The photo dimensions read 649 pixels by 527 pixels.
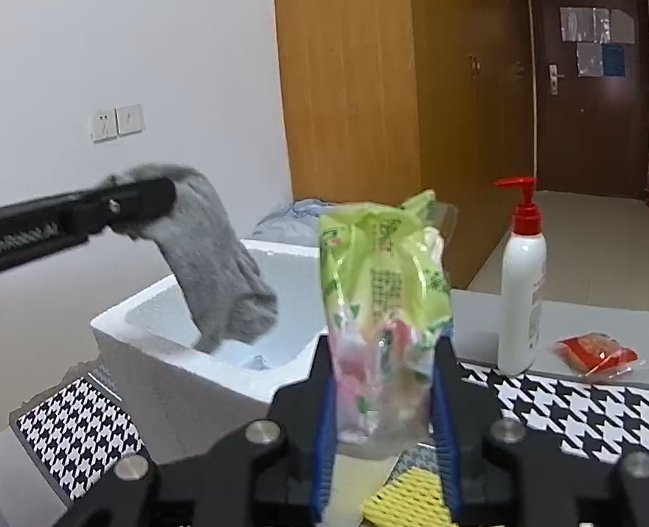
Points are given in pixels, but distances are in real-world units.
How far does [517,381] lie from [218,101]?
1372 mm

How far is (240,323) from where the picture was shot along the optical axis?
274 mm

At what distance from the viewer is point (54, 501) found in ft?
1.015

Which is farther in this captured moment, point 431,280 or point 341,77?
point 341,77

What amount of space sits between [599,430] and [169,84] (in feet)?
4.598

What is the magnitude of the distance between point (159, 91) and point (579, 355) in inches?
51.92

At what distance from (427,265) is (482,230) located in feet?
7.572

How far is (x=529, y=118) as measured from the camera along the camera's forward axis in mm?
3195

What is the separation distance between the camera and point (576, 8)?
2.739m

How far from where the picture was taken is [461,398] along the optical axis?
0.092 meters

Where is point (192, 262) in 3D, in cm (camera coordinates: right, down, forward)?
(-7.0, 0.0, 22.6)

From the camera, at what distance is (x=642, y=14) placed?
95.44 inches

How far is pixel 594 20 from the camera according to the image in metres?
2.699

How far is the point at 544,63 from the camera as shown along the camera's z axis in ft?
10.191

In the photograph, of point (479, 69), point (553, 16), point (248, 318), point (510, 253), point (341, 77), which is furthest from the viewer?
point (553, 16)

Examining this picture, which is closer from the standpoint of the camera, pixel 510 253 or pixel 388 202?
pixel 510 253

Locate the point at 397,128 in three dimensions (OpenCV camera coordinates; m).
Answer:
(0.249, -0.470, 1.474)

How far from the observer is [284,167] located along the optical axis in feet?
5.871

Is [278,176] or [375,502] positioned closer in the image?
[375,502]

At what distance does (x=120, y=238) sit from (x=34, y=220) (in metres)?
1.223

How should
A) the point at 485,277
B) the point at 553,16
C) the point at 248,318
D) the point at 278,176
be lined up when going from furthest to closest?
the point at 553,16, the point at 485,277, the point at 278,176, the point at 248,318

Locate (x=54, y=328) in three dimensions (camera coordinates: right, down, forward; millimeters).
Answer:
(-776, 194, 1075)
